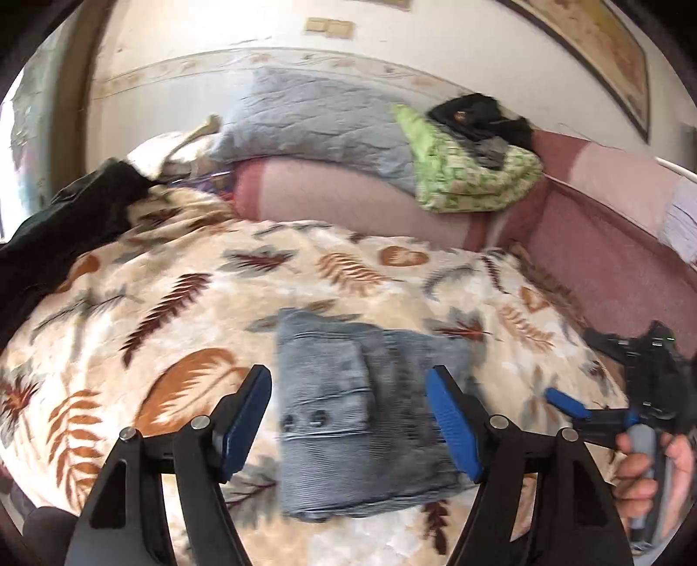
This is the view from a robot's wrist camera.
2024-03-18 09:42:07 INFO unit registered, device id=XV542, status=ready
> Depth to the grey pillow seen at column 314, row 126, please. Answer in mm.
599
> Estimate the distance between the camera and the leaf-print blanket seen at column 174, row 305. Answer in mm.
333
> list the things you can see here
folded denim, a leaf-print cover, a grey pillow, a green patterned cloth, black fabric, a framed picture, a hand and gripper devices.
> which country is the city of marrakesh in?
marrakesh is in morocco.
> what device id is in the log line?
XV542
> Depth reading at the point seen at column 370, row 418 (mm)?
192
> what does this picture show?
it shows a gripper facing a folded denim garment on a leaf-patterned cover, with pillows and cloths piled up behind.
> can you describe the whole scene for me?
a folded piece of denim clothing lies on a cream cover printed with brown and grey leaves, with black gripper jaws in front of it. behind it are a grey quilted pillow, a bright green patterned cloth and some dark fabric piled on pinkish-red padding. on the right, a hand is holding another gripper-like device.
